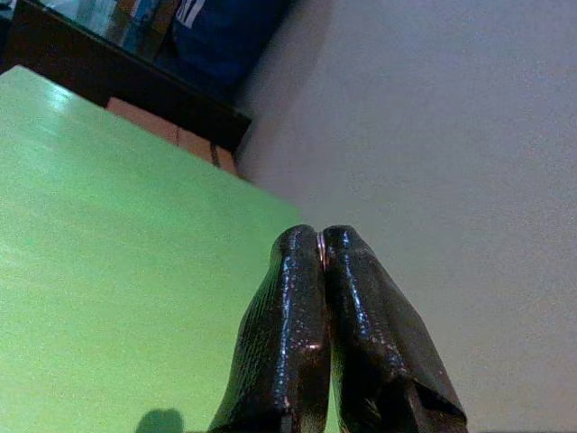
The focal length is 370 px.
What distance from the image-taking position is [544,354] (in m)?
0.279

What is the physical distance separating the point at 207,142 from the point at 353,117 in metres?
0.408

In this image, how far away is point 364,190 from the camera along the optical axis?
1.676 feet

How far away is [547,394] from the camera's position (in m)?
0.269

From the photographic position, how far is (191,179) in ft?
1.596

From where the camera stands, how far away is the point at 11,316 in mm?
221

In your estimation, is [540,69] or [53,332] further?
[540,69]

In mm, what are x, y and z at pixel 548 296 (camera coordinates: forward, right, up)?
(289, 215, -65)

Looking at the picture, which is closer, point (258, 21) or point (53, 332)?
point (53, 332)

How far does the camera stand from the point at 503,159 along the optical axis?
1.171 ft

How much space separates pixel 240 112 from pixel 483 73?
23.22 inches

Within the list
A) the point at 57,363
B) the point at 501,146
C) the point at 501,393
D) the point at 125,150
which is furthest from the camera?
the point at 125,150

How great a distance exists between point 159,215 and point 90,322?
0.155 m

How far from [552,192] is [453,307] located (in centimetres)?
13.6

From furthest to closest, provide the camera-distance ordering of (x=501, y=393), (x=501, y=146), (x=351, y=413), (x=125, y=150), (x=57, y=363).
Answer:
(x=125, y=150) > (x=501, y=146) > (x=501, y=393) > (x=57, y=363) > (x=351, y=413)

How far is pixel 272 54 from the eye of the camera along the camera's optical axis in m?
0.947

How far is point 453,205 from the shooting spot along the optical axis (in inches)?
15.27

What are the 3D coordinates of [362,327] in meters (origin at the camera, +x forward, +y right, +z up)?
(0.062, 0.013, -0.019)

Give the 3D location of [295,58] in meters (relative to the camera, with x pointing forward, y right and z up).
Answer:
(0.834, 0.022, 0.370)

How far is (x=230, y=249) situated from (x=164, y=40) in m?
0.798

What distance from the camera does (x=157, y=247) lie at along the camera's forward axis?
1.130 feet

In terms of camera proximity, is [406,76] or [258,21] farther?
[258,21]

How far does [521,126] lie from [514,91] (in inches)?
1.81
